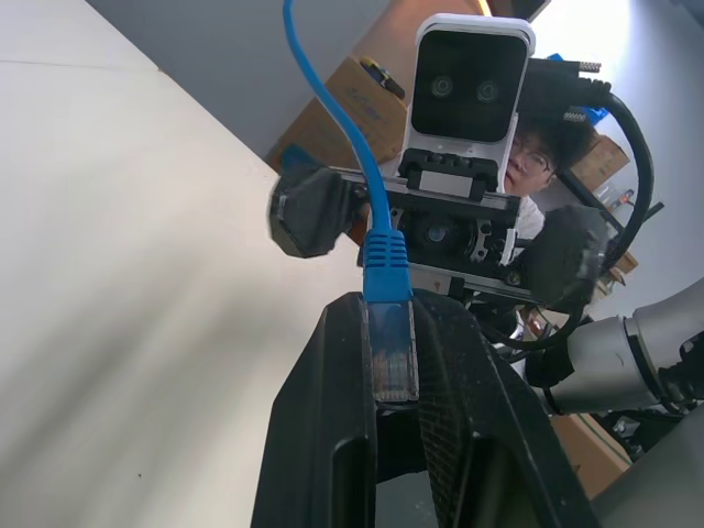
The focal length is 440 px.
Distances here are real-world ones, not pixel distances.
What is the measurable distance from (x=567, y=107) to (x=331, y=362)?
14.6 cm

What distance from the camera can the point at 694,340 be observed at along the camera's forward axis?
269mm

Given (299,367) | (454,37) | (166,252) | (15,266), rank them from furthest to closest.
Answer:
1. (166,252)
2. (15,266)
3. (454,37)
4. (299,367)

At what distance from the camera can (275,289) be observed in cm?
38.9

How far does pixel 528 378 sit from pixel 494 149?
21.1cm

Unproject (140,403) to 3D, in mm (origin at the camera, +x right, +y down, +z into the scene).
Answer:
(-108, 70, 220)

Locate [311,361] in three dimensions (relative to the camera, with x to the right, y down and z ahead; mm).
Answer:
(-7, 16, 72)

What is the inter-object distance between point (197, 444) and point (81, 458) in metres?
0.058

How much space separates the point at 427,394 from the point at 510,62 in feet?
0.427

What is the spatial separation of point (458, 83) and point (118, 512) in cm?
22.3

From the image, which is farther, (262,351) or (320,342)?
(262,351)

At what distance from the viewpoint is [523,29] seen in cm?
14.7

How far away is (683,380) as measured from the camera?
268mm

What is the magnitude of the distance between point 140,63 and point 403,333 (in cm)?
57.9

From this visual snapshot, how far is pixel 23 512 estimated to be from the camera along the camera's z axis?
15.8cm

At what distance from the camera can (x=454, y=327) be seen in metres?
0.078

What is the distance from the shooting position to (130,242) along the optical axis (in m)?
0.296

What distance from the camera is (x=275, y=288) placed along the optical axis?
1.280ft

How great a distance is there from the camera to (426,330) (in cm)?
8.1

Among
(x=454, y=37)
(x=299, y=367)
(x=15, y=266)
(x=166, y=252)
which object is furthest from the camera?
(x=166, y=252)

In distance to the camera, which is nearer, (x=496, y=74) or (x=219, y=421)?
(x=496, y=74)

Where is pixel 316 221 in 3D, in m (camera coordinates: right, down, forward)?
(-0.011, -0.014, 0.137)

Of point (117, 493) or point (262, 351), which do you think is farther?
point (262, 351)
